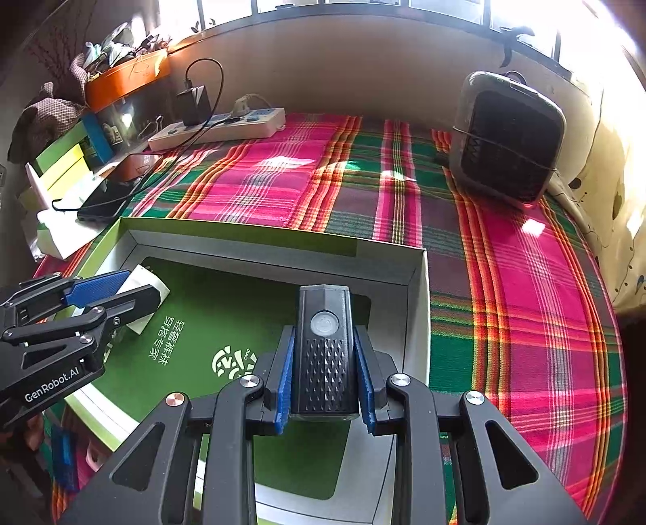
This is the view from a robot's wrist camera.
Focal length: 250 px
Camera distance of the surface at <480, 269>? Give it in m. A rough figure will do.
0.16 meters from the camera.
Which one is farther, camera-wise: the surface at <336, 264> or the surface at <344, 86>?
It's the surface at <344, 86>.
Give an estimate of the distance between the surface at <480, 269> and the surface at <142, 214>. Give it in m. A rough figure will do.
My estimate is 0.32 meters.
i need the depth for the surface at <142, 214>
Give it in m. A rough figure will do.
I'd estimate 0.21 meters.
From where this photo was taken, how far away is the surface at <468, 160>? Give it in m. A rough figure will do.
Its depth is about 0.20 meters.
Is the gap between the camera and the surface at <465, 305> smaller than 0.06 meters? Yes or no?
no
How far is the surface at <288, 72> from me, looking through this camera? Give it in m. A rough figure will do.
Depth: 0.35 meters.
